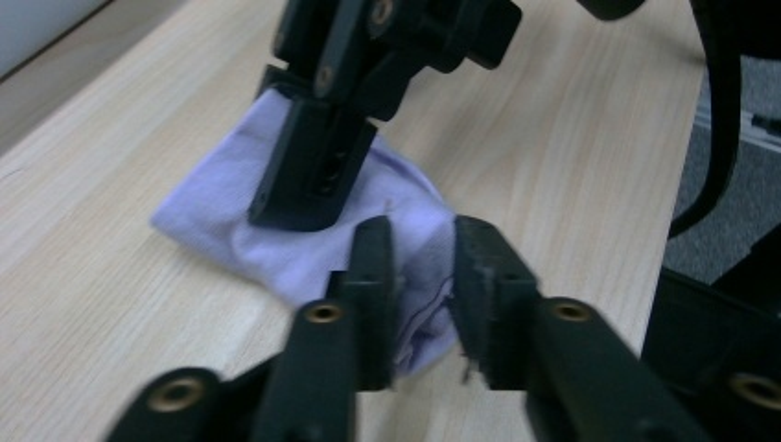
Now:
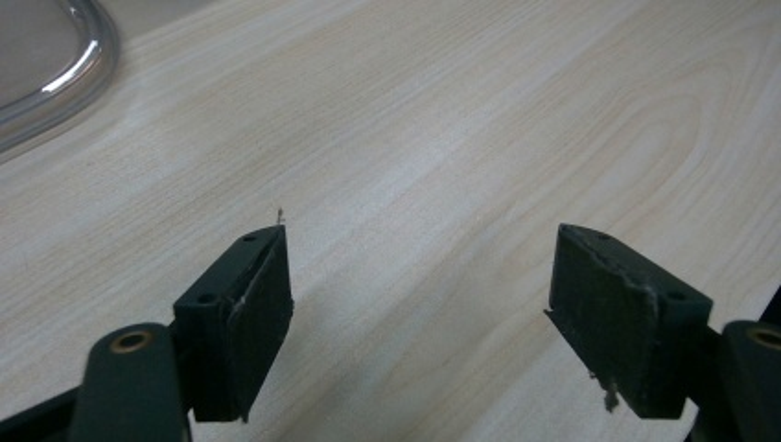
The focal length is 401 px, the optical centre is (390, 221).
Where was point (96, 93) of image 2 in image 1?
out of view
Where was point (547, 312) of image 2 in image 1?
on the gripper
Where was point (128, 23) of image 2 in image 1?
out of view
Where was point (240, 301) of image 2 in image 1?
on the gripper
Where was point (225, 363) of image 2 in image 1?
on the gripper
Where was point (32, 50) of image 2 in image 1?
out of view
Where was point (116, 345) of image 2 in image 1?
on the gripper
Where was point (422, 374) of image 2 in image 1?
out of view
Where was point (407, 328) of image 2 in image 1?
out of view
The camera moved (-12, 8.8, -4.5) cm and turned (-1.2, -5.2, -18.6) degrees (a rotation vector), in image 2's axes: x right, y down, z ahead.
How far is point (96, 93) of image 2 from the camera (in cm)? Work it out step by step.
In image 1: out of view, so can't triangulate
Depth by eye: about 14.1 cm
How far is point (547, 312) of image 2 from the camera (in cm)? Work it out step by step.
In image 1: it moves with the camera, so can't triangulate
Depth by eye: about 12.1 cm
